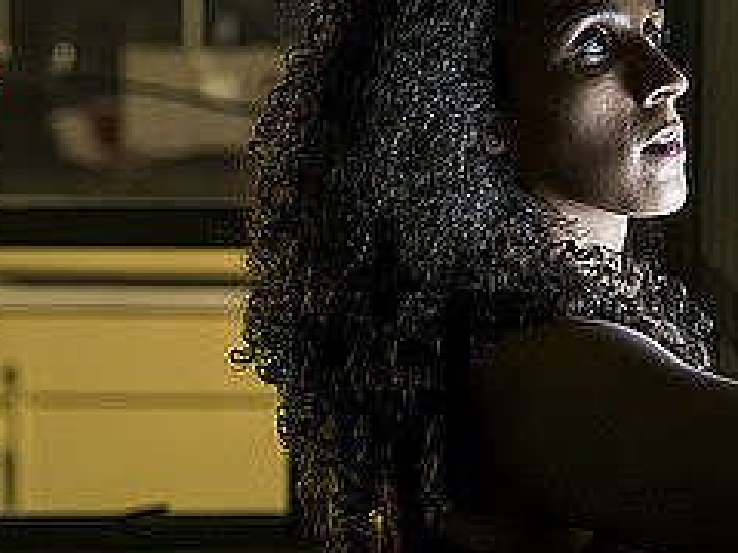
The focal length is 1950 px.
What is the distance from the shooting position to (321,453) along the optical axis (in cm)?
144

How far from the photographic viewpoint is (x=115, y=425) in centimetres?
382

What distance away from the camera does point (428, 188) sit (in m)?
1.29

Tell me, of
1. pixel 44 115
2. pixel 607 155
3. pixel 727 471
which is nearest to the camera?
pixel 727 471

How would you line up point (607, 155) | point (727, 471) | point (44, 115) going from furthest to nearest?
point (44, 115), point (607, 155), point (727, 471)

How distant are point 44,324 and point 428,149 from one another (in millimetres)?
2551

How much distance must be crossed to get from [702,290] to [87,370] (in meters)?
1.23

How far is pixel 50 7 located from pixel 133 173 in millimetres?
343

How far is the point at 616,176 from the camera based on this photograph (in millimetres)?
1292

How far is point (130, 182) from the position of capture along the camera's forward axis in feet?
12.2

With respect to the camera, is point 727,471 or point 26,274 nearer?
point 727,471

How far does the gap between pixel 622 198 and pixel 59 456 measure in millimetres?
2662

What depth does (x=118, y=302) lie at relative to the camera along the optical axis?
377cm

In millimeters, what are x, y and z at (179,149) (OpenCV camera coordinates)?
(-355, -241, 3716)

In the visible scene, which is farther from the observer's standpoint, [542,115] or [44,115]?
[44,115]

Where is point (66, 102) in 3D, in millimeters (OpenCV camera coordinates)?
(-563, -326, 3697)

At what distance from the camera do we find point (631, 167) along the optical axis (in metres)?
1.29

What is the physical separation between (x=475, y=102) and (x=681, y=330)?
0.26 metres

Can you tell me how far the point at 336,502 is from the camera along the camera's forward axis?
1464mm

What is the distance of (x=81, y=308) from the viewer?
3.77 m

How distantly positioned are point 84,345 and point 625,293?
8.46 ft

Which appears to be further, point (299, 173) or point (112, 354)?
point (112, 354)

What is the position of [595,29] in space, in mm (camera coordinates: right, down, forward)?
(153, -168, 1309)
